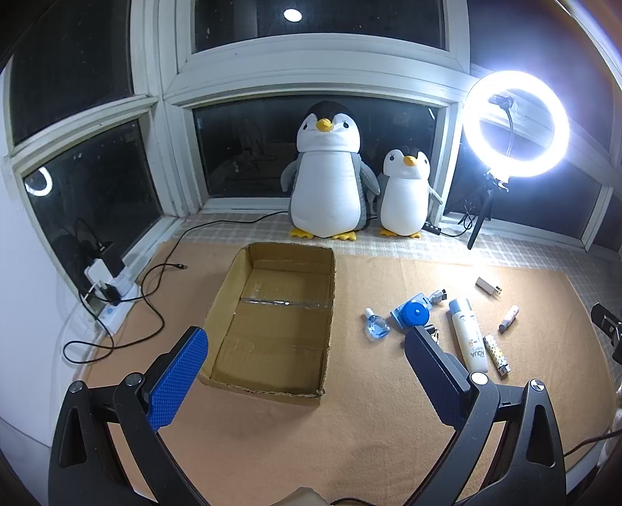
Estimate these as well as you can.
Estimate the camera's range to the white charger plug near (487, 287). 39.2 centimeters.
how far the empty cardboard box near (271, 311) from the power strip near (111, 312) 32.8 centimeters.
what is distance between the white AQUA tube near (469, 334) and the blue round gadget near (413, 313) 10.5 centimeters.
Estimate how far the white charger plug near (487, 287) lies from the spot at (266, 367) in the physical scene. 45.3 centimeters.
